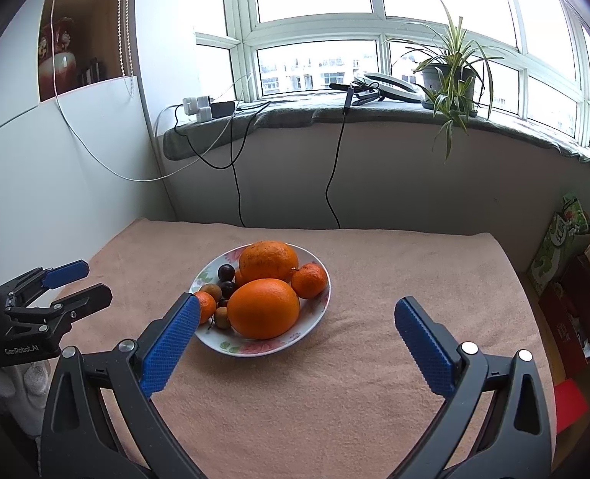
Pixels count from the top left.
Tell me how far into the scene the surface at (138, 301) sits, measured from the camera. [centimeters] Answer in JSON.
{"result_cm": 31.0}

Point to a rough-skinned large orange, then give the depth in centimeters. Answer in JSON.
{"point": [268, 259], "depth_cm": 25.9}

